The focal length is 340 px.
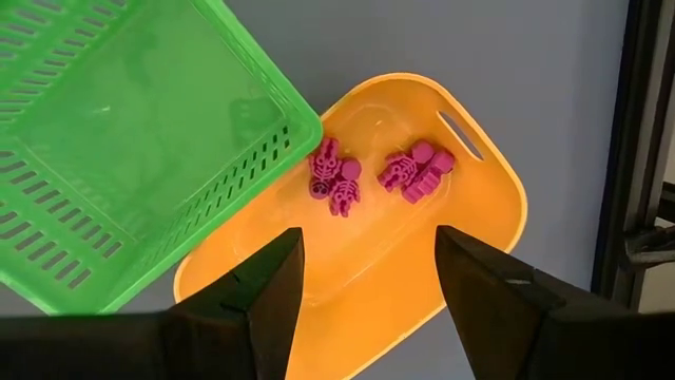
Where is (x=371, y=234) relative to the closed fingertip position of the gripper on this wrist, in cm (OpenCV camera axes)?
(1.2, 1.0, 10.5)

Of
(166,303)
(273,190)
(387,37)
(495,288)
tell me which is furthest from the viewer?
(166,303)

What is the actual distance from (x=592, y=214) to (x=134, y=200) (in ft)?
0.936

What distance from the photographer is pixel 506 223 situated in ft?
0.531

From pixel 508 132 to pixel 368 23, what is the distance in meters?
0.102

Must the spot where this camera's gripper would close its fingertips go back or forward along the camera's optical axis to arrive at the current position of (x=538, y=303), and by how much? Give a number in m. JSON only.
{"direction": "back", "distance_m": 0.048}

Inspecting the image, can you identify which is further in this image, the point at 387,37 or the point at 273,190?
the point at 273,190

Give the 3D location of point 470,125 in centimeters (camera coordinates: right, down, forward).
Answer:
(5.4, -2.6, 13.8)

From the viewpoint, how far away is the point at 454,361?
255 mm

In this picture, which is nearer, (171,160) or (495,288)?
(495,288)

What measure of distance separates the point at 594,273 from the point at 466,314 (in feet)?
0.694

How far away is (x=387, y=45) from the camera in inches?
7.19

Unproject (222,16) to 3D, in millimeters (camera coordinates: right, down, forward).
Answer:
(-40, -61, 122)

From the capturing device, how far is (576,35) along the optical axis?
0.187m

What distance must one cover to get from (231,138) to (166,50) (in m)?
0.054

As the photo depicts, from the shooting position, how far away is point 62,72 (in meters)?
0.170

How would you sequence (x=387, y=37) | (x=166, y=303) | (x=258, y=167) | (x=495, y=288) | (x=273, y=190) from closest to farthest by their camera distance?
(x=495, y=288) → (x=258, y=167) → (x=387, y=37) → (x=273, y=190) → (x=166, y=303)

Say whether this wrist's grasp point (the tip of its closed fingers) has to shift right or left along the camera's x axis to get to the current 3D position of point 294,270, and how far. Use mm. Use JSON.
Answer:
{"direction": "left", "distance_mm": 21}

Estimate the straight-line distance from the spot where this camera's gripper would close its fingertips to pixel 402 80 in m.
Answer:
0.066

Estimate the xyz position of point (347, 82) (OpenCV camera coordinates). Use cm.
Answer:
(0.7, -5.8, 18.7)

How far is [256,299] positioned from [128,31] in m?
0.171

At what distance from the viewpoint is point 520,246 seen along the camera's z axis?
0.227 metres

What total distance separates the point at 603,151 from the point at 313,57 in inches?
7.26

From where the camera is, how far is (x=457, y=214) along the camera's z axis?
19.6cm

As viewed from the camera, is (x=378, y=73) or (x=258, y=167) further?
(x=378, y=73)

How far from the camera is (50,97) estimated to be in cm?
17.6

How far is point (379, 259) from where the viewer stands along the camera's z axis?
0.715 feet
